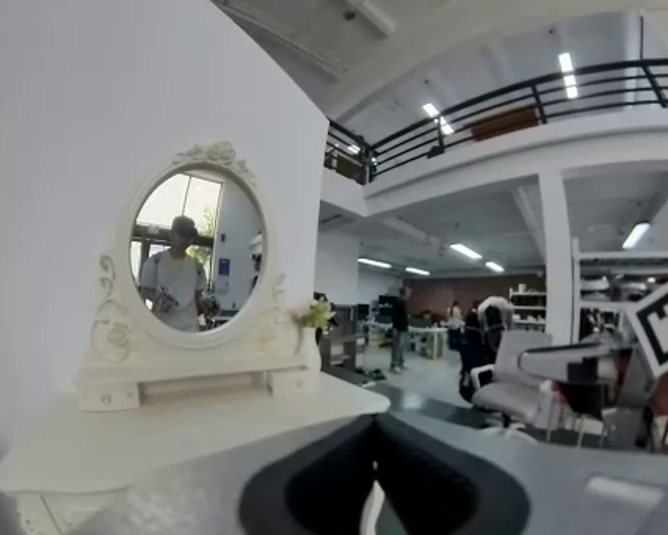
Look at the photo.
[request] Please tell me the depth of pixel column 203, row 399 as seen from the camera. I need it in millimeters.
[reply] Pixel column 203, row 399 sits about 672 mm away.
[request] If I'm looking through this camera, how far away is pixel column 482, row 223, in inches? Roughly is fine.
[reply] Somewhere near 151 in.
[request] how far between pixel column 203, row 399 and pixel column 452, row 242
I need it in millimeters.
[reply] Roughly 5293 mm.
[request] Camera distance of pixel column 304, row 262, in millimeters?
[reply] That's 1131 mm.
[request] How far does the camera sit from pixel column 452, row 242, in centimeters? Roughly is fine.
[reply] Close to 488 cm.
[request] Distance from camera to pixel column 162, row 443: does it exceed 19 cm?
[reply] Yes.
